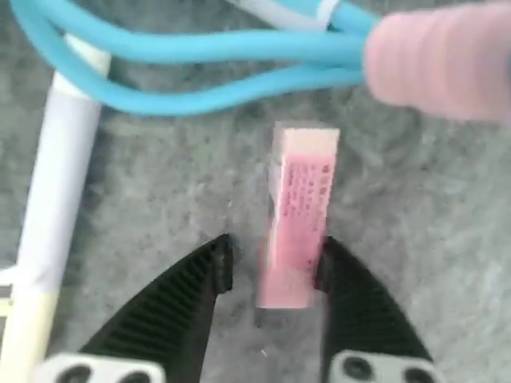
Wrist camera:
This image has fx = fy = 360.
A grasp on the pink eraser requires a jaw opening of about 1.7 cm.
The camera is separated from the pink eraser by 11.3 cm.
